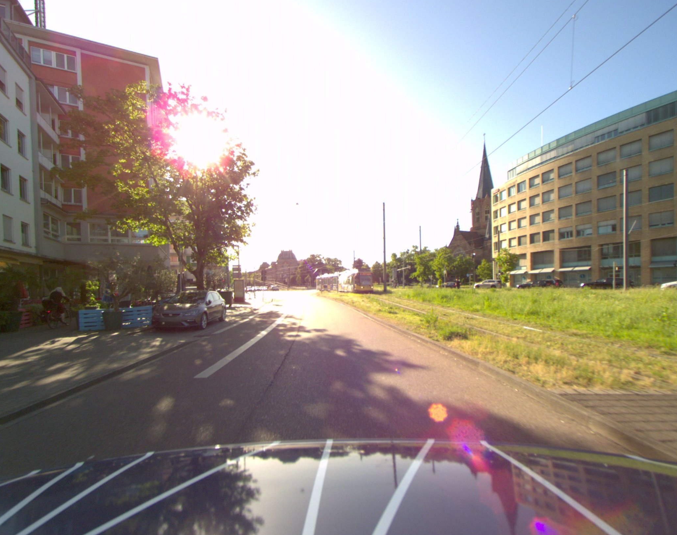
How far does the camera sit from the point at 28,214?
1964 centimetres

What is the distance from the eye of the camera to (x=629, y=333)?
7888 mm

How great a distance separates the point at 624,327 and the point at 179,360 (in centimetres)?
1170

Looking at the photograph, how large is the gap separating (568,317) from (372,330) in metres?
6.25

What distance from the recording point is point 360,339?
8550 mm

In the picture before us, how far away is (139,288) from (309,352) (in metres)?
8.03

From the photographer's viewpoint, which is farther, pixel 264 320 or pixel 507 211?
pixel 507 211

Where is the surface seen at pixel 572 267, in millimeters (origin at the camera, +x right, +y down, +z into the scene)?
(38599, 121, 50902)

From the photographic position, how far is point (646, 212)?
43.3 m

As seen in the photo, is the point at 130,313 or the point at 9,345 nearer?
the point at 9,345

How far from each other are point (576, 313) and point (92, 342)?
53.1 feet

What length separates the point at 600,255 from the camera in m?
47.6

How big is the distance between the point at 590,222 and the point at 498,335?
54526 mm

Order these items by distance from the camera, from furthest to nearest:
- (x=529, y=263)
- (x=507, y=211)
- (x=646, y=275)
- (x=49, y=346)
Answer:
1. (x=507, y=211)
2. (x=529, y=263)
3. (x=646, y=275)
4. (x=49, y=346)

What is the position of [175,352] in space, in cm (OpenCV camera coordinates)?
(-422, 221, 745)

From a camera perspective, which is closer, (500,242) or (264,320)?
(264,320)

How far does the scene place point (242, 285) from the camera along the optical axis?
30.1 metres

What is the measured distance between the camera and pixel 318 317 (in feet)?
48.4

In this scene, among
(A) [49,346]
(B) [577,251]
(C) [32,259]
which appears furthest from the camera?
(B) [577,251]

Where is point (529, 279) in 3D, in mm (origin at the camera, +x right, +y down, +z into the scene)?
(36444, 2582, 58416)

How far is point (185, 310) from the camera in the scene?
10.6m

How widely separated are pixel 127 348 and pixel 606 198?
6206cm

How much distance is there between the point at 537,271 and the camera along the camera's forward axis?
5606cm
